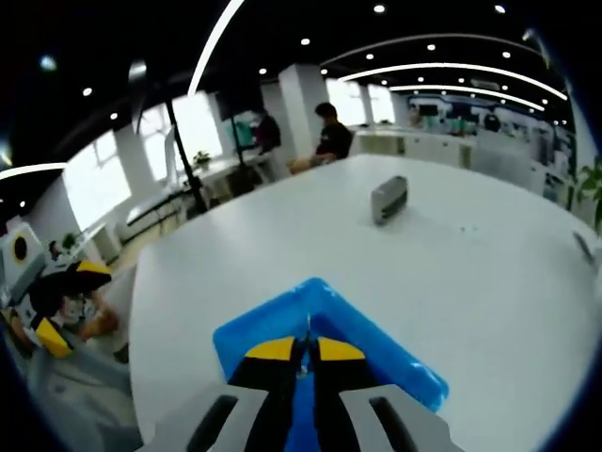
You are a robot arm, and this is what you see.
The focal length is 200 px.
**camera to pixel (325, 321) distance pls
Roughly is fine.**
21 cm

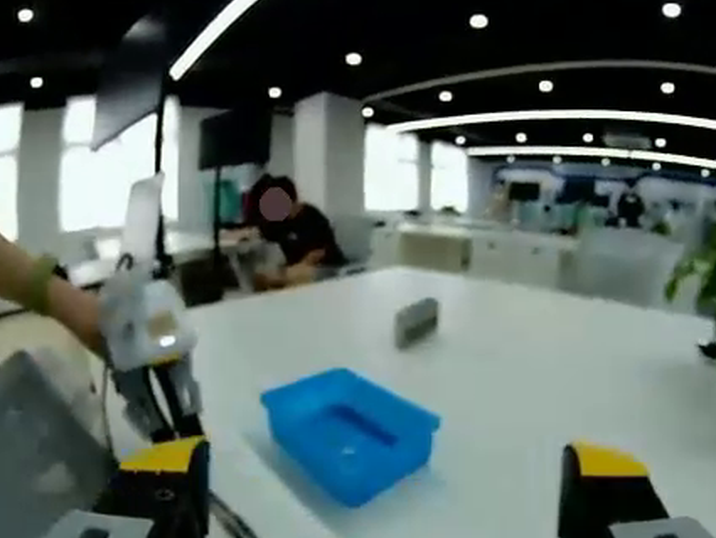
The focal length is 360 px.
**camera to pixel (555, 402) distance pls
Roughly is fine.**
42 cm

